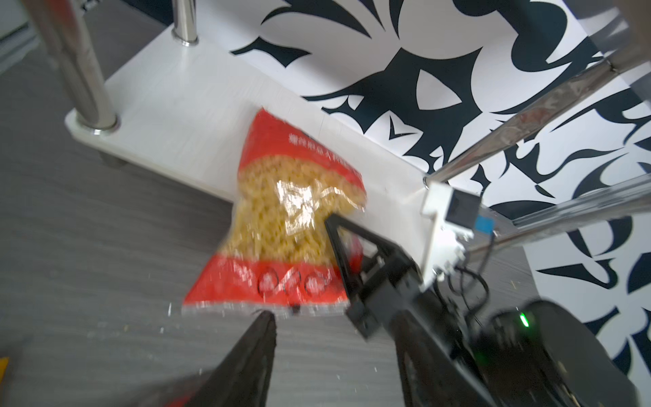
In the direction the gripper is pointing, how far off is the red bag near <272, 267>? 100 mm
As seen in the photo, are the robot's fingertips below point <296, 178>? yes
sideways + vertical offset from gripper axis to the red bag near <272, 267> left by 55 mm, then down by 64 mm
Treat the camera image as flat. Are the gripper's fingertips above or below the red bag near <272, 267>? below
